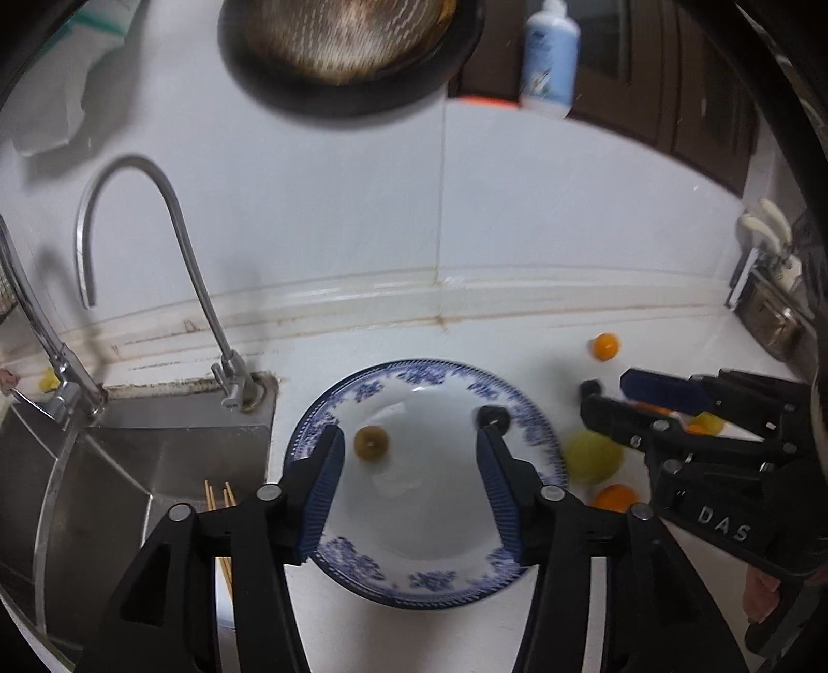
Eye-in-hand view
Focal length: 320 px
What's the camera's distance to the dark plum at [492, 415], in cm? 24.5 cm
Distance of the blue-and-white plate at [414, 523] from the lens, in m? 0.201 m
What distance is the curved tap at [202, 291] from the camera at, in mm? 213 mm
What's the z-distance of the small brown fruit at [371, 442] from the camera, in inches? 8.9 in
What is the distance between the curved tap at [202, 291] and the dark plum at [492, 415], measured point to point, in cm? 25.6 cm
